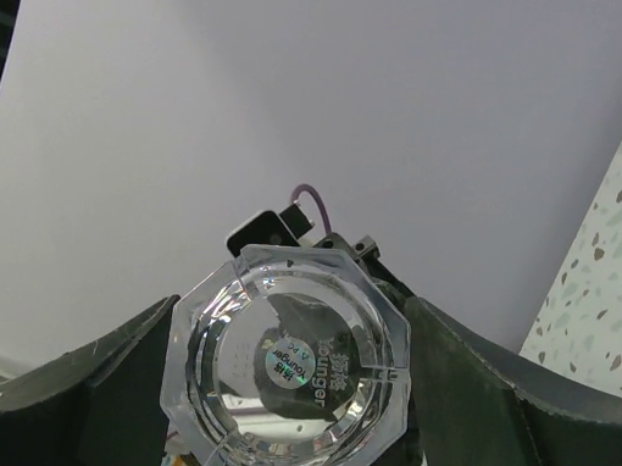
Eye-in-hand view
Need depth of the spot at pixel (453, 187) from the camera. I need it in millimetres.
743 millimetres.
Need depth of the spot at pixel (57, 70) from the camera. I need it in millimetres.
734 millimetres.
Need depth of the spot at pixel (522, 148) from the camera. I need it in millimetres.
731 millimetres.
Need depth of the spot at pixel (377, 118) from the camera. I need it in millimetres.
731 millimetres.
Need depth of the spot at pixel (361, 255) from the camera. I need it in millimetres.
305 millimetres.
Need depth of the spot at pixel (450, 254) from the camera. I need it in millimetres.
760 millimetres.
